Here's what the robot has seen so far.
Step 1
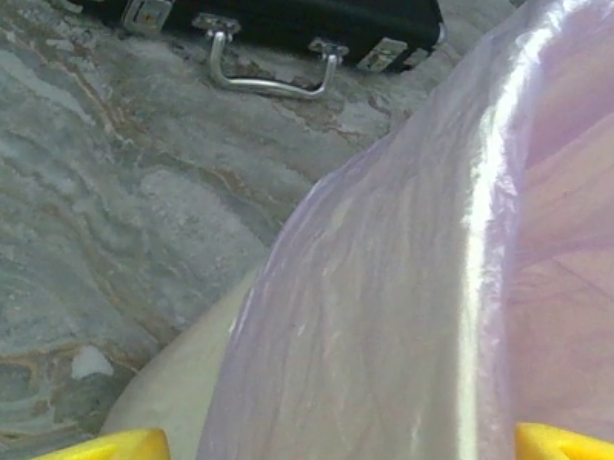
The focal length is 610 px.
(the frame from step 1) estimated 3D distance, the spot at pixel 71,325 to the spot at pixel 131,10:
20.3 centimeters
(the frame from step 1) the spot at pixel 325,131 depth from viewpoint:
48.1 centimeters
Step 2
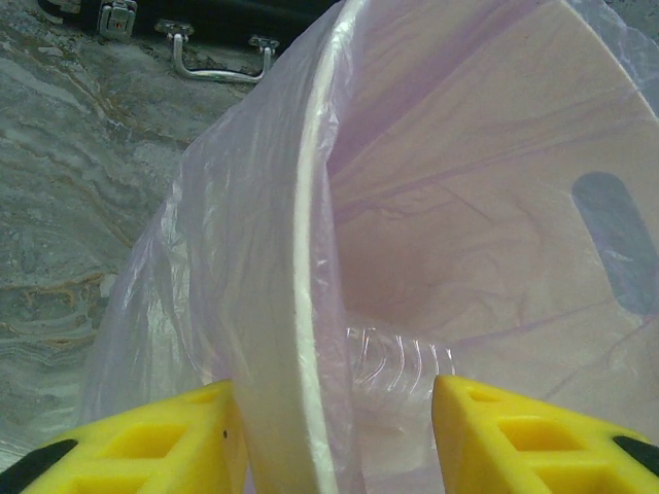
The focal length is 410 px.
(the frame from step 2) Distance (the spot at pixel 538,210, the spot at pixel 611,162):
4.8 centimeters
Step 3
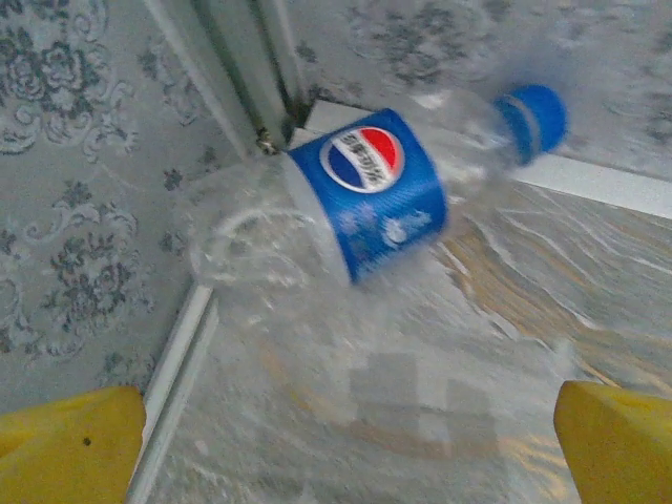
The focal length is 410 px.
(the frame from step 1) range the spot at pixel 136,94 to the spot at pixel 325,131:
15.0 centimeters
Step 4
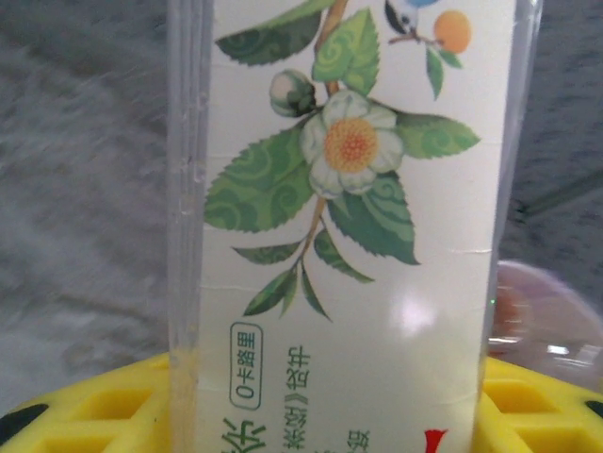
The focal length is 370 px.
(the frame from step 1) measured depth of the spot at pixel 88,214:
36.1 centimeters
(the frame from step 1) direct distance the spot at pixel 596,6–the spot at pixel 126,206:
30.4 centimeters
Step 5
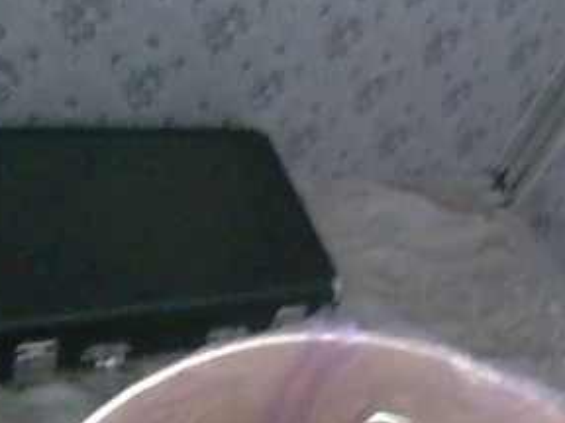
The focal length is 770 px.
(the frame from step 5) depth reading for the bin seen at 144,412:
26.5 centimeters
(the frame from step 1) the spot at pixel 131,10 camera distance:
39.1 centimeters
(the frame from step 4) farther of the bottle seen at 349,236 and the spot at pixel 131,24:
The spot at pixel 131,24
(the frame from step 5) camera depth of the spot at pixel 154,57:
67.4 centimeters
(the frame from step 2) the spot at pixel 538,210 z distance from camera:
25.6 centimeters
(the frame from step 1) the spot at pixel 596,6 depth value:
12.8 centimeters
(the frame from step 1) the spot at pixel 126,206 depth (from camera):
37.5 centimeters
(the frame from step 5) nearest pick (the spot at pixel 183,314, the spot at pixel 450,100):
The spot at pixel 183,314
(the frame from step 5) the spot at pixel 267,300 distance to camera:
61.6 centimeters
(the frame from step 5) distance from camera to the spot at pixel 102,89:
68.1 centimeters
